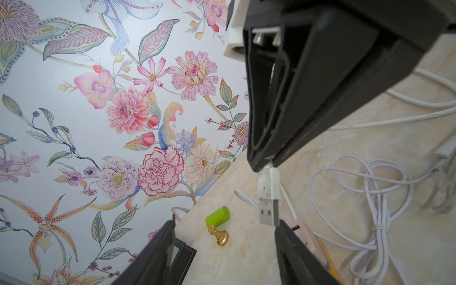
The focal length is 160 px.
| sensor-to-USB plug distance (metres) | 0.08 |
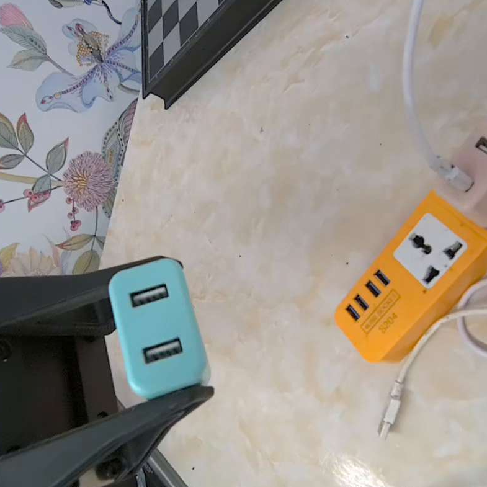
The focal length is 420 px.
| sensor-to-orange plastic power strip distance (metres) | 0.26 |
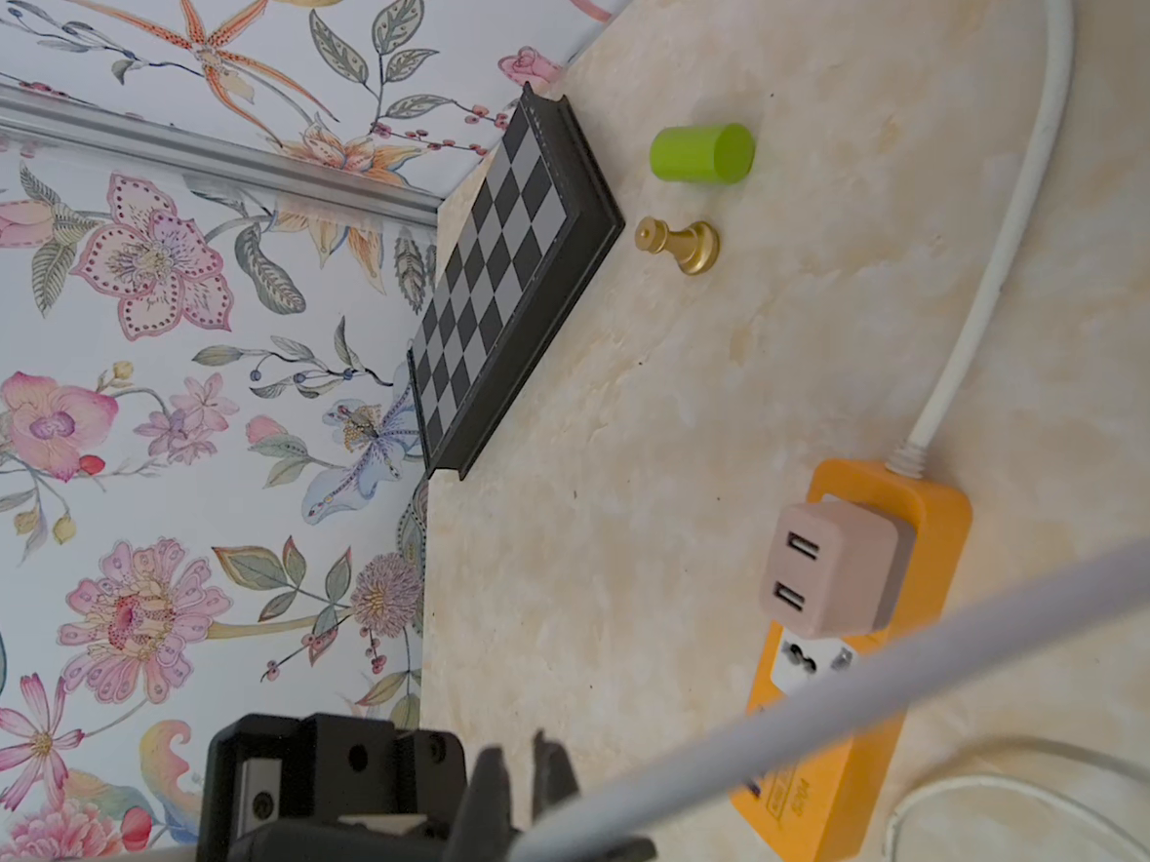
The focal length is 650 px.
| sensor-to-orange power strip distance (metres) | 0.26 |
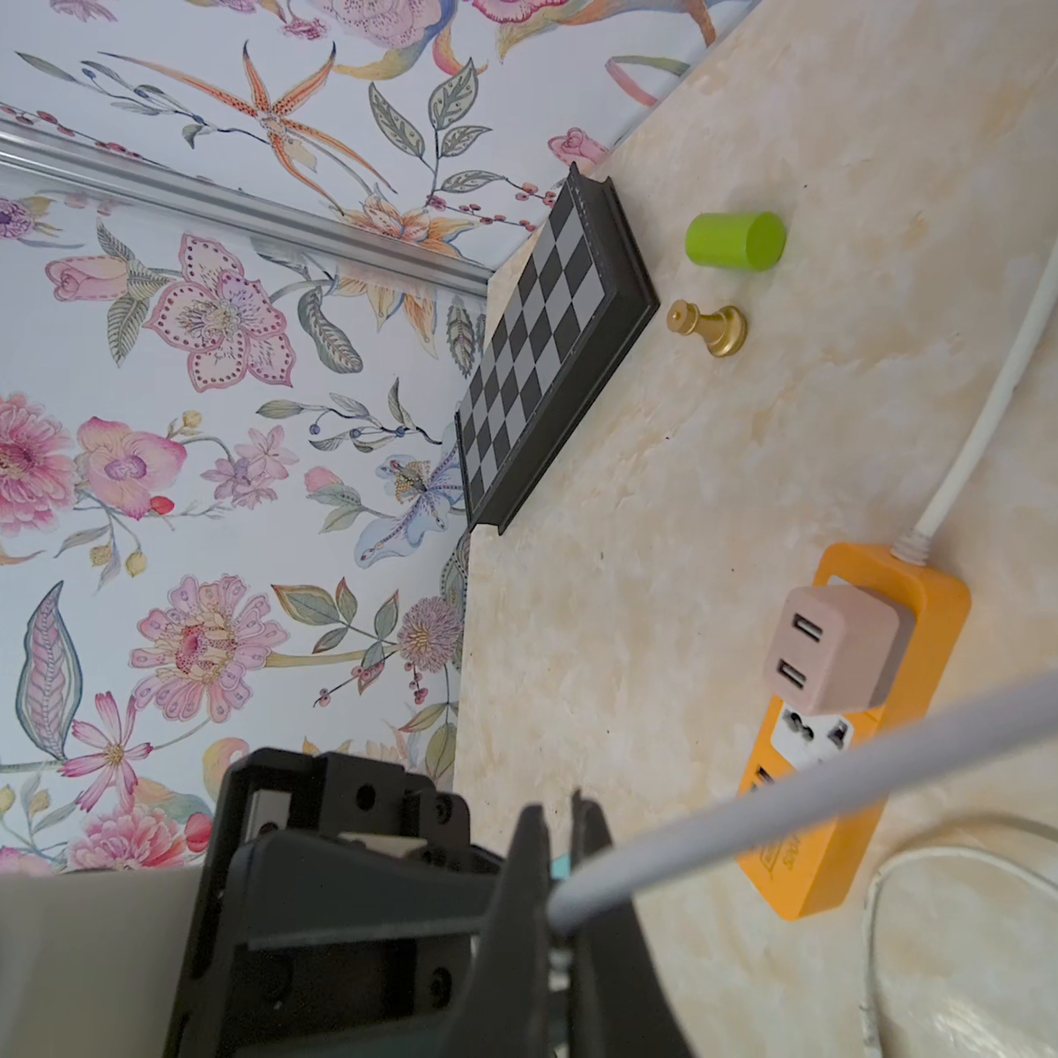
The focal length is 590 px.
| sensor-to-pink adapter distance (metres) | 0.21 |
